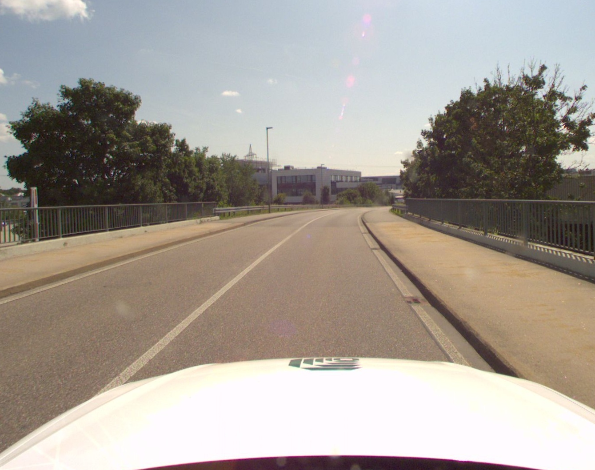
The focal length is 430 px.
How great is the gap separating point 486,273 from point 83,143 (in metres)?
22.5

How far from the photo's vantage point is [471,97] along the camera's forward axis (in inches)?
992

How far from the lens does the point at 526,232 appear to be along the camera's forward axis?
8.97 metres

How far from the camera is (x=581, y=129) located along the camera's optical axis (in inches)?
684

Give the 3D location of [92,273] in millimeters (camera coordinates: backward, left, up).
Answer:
(-8981, 4108, -743)

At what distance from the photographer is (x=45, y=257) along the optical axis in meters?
10.4

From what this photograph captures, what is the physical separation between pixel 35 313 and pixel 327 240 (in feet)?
33.8

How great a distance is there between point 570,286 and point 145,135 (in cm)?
2453

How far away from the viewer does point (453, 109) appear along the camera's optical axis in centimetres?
2597

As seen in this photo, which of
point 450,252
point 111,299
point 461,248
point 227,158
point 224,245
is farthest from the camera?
point 227,158

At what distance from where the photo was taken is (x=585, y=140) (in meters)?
17.5

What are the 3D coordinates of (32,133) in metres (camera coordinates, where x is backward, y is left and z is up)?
(-24.28, 14.68, 5.60)

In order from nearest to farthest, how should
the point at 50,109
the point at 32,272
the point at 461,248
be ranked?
the point at 32,272 → the point at 461,248 → the point at 50,109

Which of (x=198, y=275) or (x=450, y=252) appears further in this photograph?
(x=450, y=252)

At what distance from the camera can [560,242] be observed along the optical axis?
24.9 feet

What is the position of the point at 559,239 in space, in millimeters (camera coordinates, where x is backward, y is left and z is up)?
(-7669, -4781, -75)

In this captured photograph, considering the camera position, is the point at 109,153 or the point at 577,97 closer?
the point at 577,97

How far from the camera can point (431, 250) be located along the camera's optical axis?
33.9 feet

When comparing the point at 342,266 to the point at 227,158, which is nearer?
the point at 342,266

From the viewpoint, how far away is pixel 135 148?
23.6m

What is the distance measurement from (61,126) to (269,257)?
17.7 m

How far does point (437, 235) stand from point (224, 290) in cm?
902

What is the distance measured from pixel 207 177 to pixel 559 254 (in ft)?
89.7
